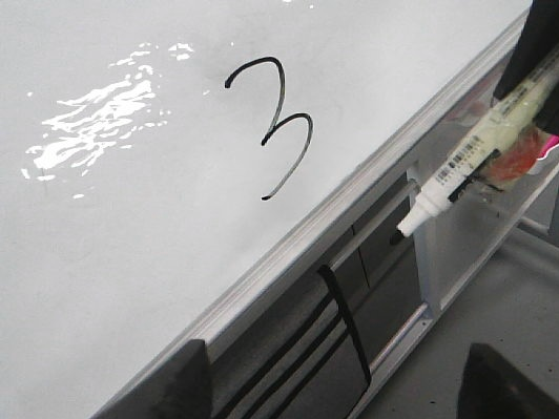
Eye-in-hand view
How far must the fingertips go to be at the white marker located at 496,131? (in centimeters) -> 12.8 centimeters
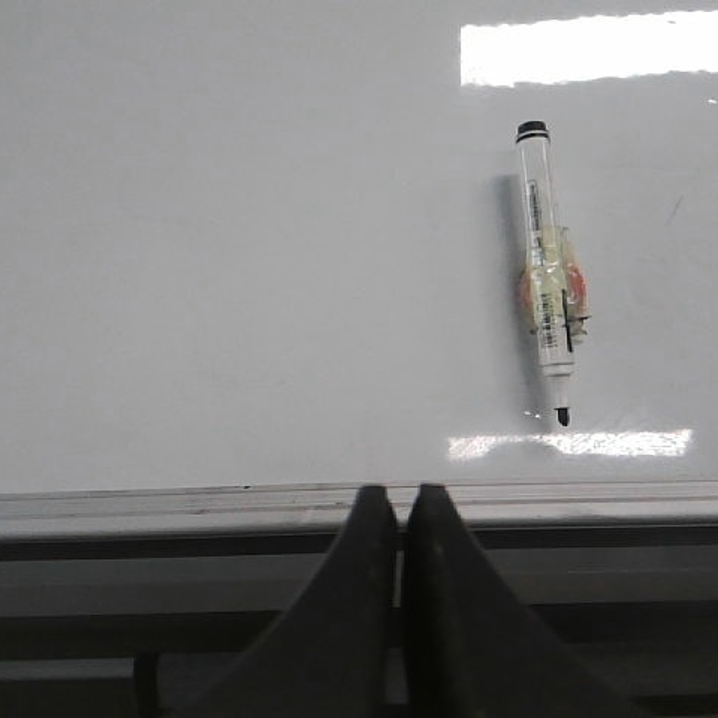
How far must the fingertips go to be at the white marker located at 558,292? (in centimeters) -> 22.1 centimeters
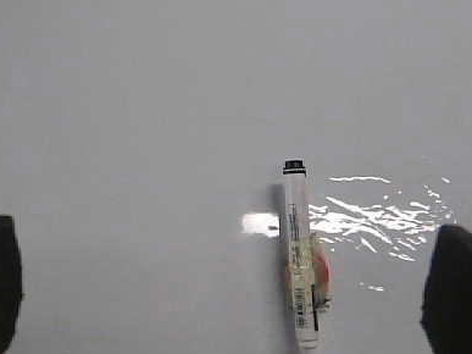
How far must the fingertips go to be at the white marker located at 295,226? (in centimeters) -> 28.7 centimeters
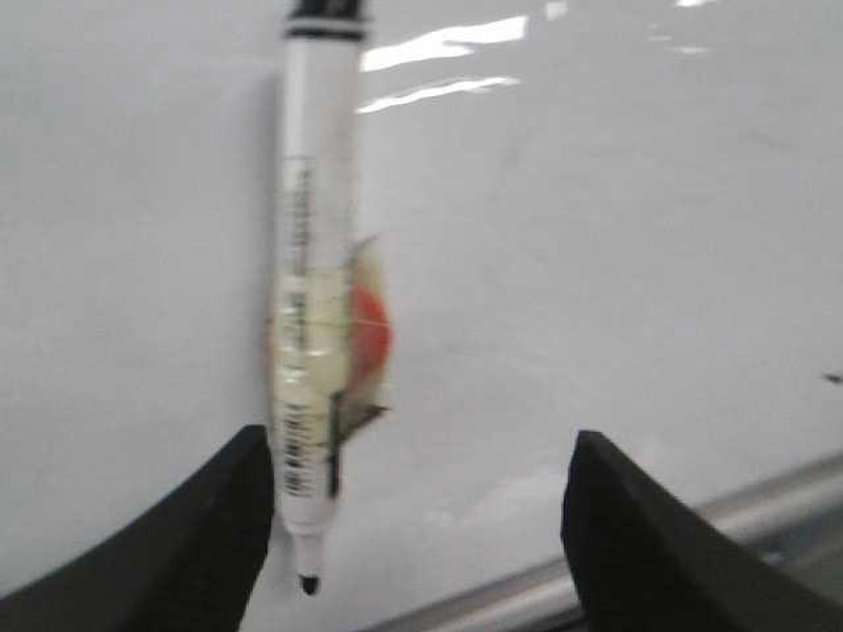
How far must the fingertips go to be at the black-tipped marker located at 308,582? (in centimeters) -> 8.0 centimeters
